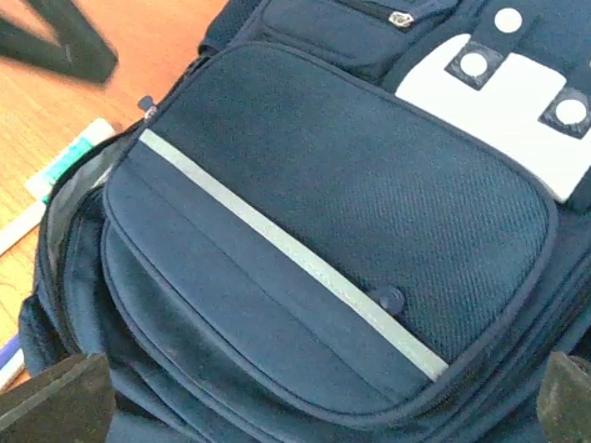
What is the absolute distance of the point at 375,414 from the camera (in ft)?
0.68

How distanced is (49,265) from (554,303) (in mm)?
275

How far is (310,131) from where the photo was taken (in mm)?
282

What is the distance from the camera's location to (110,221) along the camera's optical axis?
311 millimetres

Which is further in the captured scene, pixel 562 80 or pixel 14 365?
pixel 14 365

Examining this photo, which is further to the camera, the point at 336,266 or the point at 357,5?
the point at 357,5

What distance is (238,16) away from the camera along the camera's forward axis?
0.41 m

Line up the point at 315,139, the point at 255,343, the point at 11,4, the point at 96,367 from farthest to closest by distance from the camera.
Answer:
1. the point at 11,4
2. the point at 315,139
3. the point at 255,343
4. the point at 96,367

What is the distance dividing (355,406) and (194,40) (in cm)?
40.4

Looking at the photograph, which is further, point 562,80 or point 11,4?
point 11,4

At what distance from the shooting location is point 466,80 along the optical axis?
10.85 inches

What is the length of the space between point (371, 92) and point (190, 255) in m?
0.14

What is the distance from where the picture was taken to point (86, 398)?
0.09 meters

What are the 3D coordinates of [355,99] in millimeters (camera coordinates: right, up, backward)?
(35, 71, -281)

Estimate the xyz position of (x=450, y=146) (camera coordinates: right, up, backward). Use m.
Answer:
(0.082, 0.039, -0.253)

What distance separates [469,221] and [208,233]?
136 millimetres

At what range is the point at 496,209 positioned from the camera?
232 mm

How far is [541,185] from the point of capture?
23.2cm

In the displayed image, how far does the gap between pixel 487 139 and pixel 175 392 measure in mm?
206

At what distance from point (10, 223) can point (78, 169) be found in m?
0.11

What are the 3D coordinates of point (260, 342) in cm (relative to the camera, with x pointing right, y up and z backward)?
(-1.6, -5.7, -23.2)

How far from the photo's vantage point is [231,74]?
1.061 feet

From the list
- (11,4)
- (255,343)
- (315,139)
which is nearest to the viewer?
(255,343)
